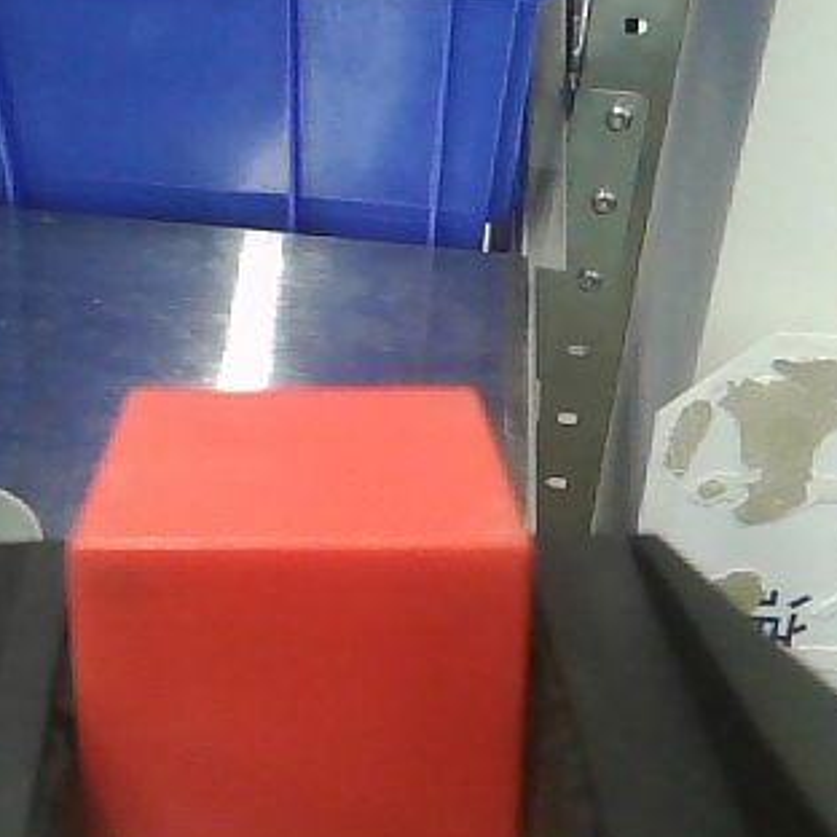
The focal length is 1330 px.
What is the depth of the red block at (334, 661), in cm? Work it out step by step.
Physical span ≈ 3.3 cm
Edge pixels: (73, 661), (527, 661)
Apparent span = 527 - 73 = 454 px
Depth = focal length · physical span / apparent span = 1330 · 3.3 / 454 = 9.7 cm
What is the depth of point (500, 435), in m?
0.484
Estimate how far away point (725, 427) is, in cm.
84.5
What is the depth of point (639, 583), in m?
0.102
